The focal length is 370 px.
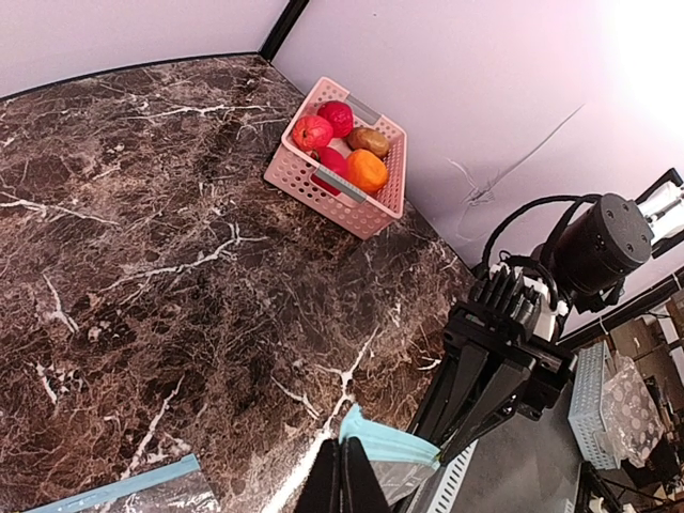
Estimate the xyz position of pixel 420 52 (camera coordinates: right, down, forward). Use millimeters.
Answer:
(179, -418, 654)

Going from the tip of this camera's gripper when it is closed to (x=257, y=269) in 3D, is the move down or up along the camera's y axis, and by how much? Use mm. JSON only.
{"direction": "up", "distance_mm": 39}

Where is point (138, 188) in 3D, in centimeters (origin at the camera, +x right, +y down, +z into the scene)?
(-24.1, -8.6, 40.6)

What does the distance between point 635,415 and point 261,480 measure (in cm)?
78.3

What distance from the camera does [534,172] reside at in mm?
643

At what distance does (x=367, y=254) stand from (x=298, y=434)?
0.30m

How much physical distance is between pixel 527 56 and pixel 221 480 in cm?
79.5

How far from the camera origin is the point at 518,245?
0.73 m

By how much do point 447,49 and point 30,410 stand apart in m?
0.84

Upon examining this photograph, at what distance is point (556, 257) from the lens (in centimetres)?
24.3

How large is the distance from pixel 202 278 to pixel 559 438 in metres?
0.76

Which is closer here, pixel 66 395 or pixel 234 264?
pixel 66 395

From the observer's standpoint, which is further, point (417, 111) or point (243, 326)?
point (417, 111)

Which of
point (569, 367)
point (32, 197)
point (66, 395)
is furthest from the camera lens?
point (32, 197)

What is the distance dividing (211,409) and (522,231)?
0.68 meters

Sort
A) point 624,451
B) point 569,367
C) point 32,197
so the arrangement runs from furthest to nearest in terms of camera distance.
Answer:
point 624,451
point 32,197
point 569,367

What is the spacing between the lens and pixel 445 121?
0.70m

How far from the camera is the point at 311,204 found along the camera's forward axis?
55.1 centimetres

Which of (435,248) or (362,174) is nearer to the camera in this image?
(362,174)

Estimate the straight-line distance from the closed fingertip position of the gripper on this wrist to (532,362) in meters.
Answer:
0.17

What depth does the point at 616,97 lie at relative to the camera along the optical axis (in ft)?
1.61

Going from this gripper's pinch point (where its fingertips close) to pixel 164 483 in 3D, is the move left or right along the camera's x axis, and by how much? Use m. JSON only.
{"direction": "left", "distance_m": 0.153}

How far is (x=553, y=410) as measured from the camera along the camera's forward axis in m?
0.65

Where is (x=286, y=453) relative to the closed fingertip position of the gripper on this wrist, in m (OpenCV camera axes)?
(-0.050, 0.148, 0.249)

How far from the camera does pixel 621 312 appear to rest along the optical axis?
2.063ft

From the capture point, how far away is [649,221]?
300 millimetres

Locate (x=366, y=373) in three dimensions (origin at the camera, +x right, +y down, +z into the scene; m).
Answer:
(0.043, 0.148, 0.454)
